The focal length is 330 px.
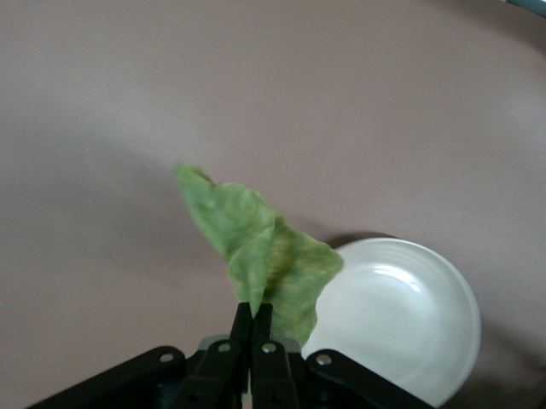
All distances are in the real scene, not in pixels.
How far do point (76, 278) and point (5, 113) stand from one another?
0.630 feet

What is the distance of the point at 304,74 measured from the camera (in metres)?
0.349

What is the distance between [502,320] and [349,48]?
13.46 inches

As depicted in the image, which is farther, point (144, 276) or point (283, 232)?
point (144, 276)

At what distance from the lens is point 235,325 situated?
0.455 ft

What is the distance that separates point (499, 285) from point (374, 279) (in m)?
0.141

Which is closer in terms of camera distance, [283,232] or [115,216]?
[283,232]

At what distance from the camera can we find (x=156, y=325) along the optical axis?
0.365 meters

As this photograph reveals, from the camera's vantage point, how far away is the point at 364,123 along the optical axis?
352mm

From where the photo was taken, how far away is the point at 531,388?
36.8cm

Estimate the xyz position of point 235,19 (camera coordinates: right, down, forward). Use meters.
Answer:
(-0.043, -0.200, 0.346)

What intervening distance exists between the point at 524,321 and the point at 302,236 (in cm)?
34.7

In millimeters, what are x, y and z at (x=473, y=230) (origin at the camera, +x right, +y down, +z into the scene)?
(216, 24, 358)

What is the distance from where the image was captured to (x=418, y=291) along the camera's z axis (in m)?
0.355

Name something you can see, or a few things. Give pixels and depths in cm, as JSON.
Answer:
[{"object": "beige plate", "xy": [402, 315], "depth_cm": 35.8}]

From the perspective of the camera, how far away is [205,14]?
0.346 metres

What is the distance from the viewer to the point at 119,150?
0.353 metres
